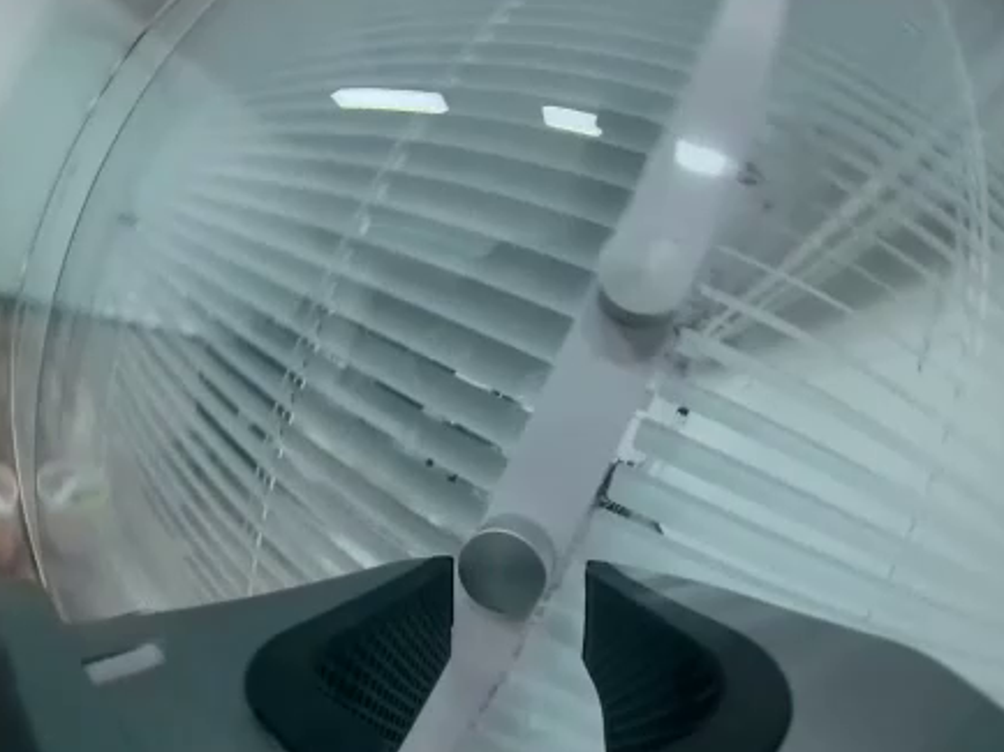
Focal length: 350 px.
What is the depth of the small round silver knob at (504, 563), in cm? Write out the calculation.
Actual span ≈ 2.9 cm
Endpoints: (466, 544), (547, 584)
Span in the image = √((547 − 466)² + (584 − 544)²) = 90 px
Distance = focal length × actual span ÷ span in the image = 350 × 2.9 ÷ 90 = 11.3 cm
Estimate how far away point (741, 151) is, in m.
0.10
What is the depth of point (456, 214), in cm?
16.9
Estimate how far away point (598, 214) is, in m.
0.15
